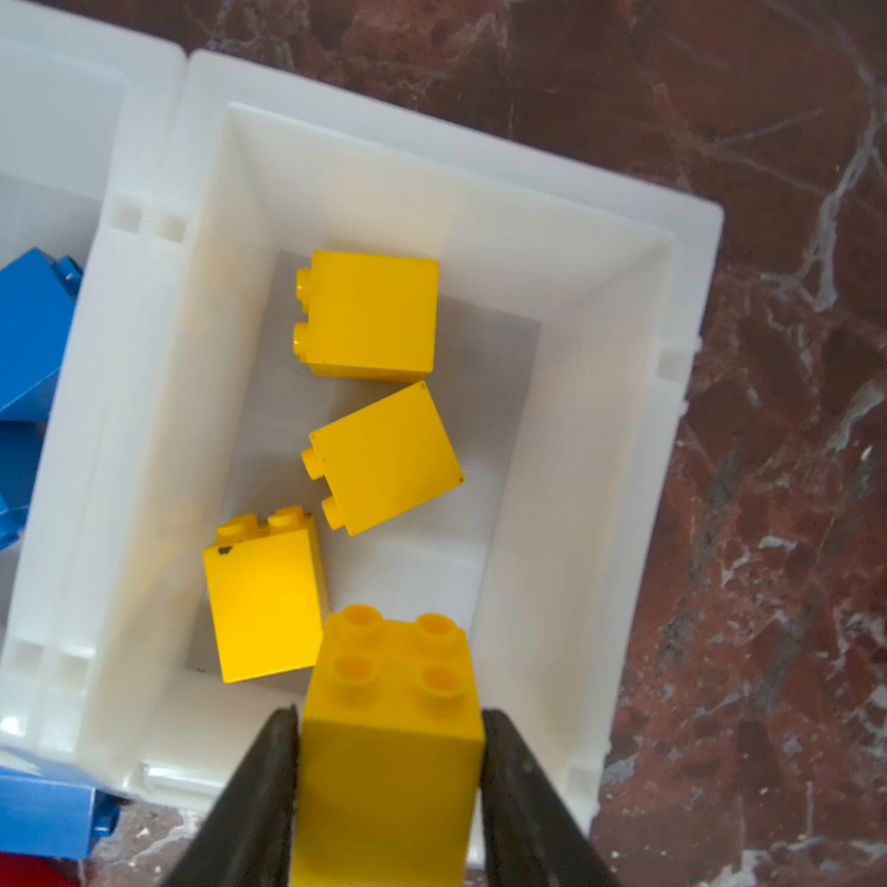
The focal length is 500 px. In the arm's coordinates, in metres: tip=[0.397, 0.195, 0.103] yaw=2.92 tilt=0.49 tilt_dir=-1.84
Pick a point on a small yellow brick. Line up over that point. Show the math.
Small yellow brick: pixel (264, 562)
Where the gripper would land: (377, 731)
Offset right in the image ~ -0.032 m
Offset up in the image ~ 0.019 m
Image right, in the arm's axes = (cos(yaw), sin(yaw)) = (cos(2.92), sin(2.92)) = (-0.976, 0.220)
Image up, in the arm's axes = (-sin(yaw), cos(yaw)) = (-0.220, -0.976)
Move = offset right * image right + offset up * image up = -0.032 * (-0.976, 0.220) + 0.019 * (-0.220, -0.976) = (0.027, -0.026) m
Goal = tip + move = (0.397, 0.195) + (0.027, -0.026) = (0.424, 0.169) m
Length of the move = sqrt(0.027**2 + (-0.026)**2) = 0.037 m
Lined up to begin with (within 0.02 m)? 0.037 >= 0.02, so no
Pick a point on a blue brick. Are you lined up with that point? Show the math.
Blue brick: pixel (3, 330)
Where the gripper would land: (377, 731)
Offset right in the image ~ -0.107 m
Offset up in the image ~ 0.084 m
Image right, in the arm's axes = (cos(yaw), sin(yaw)) = (cos(2.92), sin(2.92)) = (-0.976, 0.220)
Image up, in the arm's axes = (-sin(yaw), cos(yaw)) = (-0.220, -0.976)
Move = offset right * image right + offset up * image up = -0.107 * (-0.976, 0.220) + 0.084 * (-0.220, -0.976) = (0.086, -0.106) m
Goal = tip + move = (0.397, 0.195) + (0.086, -0.106) = (0.483, 0.089) m
Length of the move = sqrt(0.086**2 + (-0.106)**2) = 0.136 m
Lined up (within 0.02 m)? 0.136 >= 0.02, so no
